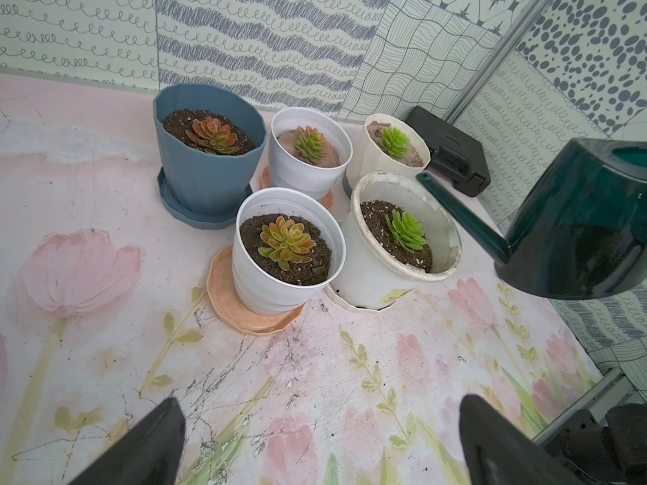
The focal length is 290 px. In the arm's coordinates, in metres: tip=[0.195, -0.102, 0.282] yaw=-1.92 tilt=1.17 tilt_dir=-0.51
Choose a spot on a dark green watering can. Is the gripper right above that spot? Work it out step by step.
Dark green watering can: at (602, 214)
Spot straight below the gripper: (230, 466)
Error right in the picture: about 0.278 m
Error up in the picture: about 0.171 m
Picture right, in the arm's axes = (cos(yaw), sin(yaw)) = (cos(-1.92), sin(-1.92)) = (-0.342, -0.940)
Picture up, in the arm's axes = (-sin(yaw), cos(yaw)) = (0.940, -0.342)
Move = error right * picture right + error up * picture up = 0.278 * (-0.342, -0.940) + 0.171 * (0.940, -0.342) = (0.066, -0.320) m
New position = tip + move = (0.195, -0.102) + (0.066, -0.320) = (0.261, -0.422) m
Distance to move = sqrt(0.066^2 + (-0.320)^2) = 0.327 m
Lined up (within 0.02 m)? 0.327 >= 0.02, so no
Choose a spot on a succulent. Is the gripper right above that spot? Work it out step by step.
Succulent: at (285, 237)
Spot straight below the gripper: (230, 466)
Error right in the picture: about 0.012 m
Error up in the picture: about 0.190 m
Picture right, in the arm's axes = (cos(yaw), sin(yaw)) = (cos(-1.92), sin(-1.92)) = (-0.342, -0.940)
Picture up, in the arm's axes = (-sin(yaw), cos(yaw)) = (0.940, -0.342)
Move = error right * picture right + error up * picture up = 0.012 * (-0.342, -0.940) + 0.190 * (0.940, -0.342) = (0.174, -0.076) m
New position = tip + move = (0.195, -0.102) + (0.174, -0.076) = (0.369, -0.178) m
Distance to move = sqrt(0.174^2 + (-0.076)^2) = 0.190 m
Lined up (within 0.02 m)? 0.190 >= 0.02, so no
